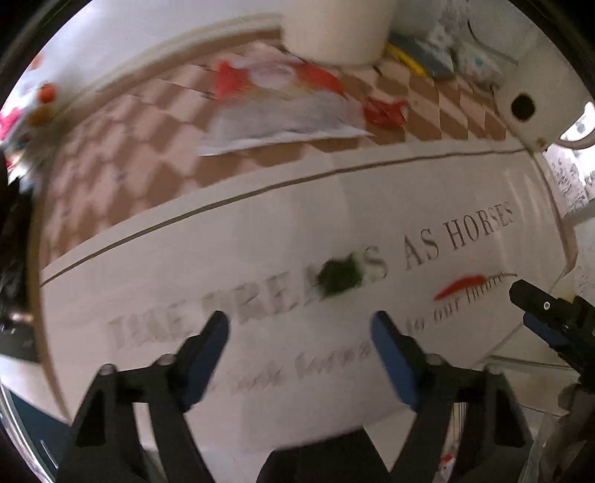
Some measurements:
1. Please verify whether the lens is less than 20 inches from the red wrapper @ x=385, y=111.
Yes.
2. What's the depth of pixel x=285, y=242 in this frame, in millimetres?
Looks like 176 millimetres.
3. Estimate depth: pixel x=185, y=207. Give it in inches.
I'd estimate 7.1 inches.
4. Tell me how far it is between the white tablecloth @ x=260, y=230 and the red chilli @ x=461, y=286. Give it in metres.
About 0.189 metres, straight-line.
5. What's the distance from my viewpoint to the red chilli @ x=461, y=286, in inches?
6.8 inches or so.
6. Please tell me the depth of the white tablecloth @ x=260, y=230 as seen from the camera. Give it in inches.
7.0 inches, roughly.
